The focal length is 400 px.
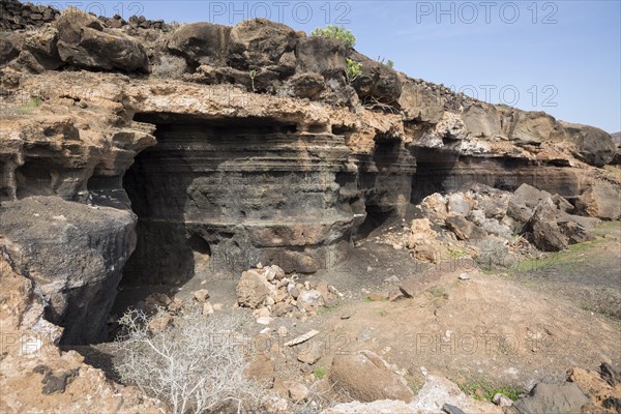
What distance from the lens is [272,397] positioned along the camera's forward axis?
13.5ft

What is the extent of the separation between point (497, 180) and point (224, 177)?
42.3ft

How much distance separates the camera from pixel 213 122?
24.0 ft

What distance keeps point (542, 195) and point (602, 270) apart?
688 centimetres

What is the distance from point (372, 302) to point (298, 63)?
16.1 ft

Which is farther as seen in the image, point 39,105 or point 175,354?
point 39,105

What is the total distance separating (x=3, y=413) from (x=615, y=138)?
4471 cm

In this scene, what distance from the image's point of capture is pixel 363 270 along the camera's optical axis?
27.8ft

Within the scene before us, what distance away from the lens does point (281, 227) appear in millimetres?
7566

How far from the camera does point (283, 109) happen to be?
23.9 ft

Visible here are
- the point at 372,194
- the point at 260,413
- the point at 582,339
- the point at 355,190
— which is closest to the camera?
the point at 260,413

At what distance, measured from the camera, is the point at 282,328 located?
6062mm

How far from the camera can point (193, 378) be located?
151 inches

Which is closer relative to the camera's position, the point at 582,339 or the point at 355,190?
the point at 582,339

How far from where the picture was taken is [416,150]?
1302cm

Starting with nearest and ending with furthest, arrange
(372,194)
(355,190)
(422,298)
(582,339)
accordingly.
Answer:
(582,339) < (422,298) < (355,190) < (372,194)

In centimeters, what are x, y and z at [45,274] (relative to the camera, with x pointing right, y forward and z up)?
(-257, 385, -66)

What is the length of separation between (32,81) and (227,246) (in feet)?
13.4

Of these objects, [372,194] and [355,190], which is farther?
[372,194]

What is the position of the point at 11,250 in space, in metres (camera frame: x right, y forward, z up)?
(-2.78, 3.70, -0.41)

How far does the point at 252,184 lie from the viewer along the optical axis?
24.9 ft

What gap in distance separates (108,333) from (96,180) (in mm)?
2124

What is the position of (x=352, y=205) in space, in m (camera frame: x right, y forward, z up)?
(0.99, 9.39, 0.04)
